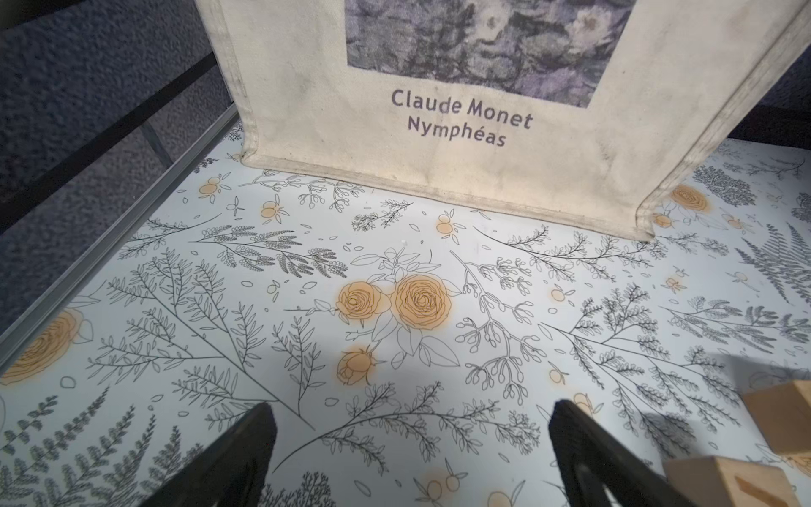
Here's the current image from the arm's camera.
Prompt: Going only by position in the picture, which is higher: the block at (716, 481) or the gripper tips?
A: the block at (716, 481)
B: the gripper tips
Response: B

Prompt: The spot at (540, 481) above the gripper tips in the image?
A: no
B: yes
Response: A

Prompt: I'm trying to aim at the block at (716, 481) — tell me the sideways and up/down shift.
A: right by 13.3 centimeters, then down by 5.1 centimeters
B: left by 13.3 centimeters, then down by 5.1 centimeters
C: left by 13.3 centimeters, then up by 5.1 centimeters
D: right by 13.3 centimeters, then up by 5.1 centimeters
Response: A

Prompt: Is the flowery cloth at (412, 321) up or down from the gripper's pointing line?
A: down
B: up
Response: A

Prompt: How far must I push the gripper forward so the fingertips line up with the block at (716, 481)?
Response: 0.5 centimeters

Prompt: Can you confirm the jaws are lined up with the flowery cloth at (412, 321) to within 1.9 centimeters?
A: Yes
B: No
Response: B

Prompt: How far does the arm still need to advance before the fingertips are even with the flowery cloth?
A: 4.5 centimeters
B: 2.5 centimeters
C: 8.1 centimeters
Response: C

